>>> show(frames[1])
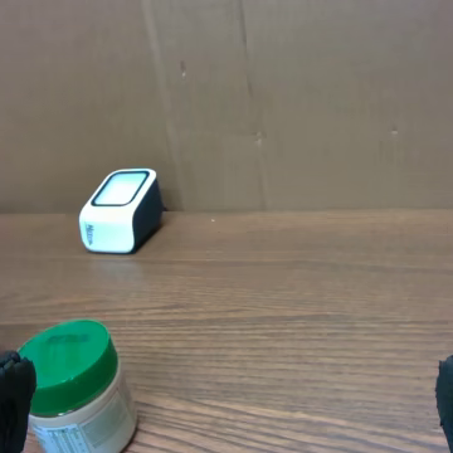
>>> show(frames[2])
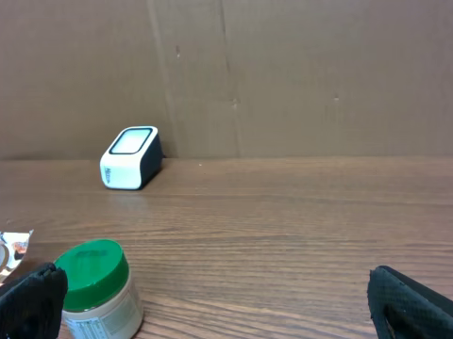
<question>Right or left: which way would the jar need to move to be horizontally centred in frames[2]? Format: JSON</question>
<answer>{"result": "right"}</answer>
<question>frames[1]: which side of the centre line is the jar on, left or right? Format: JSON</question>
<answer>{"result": "left"}</answer>
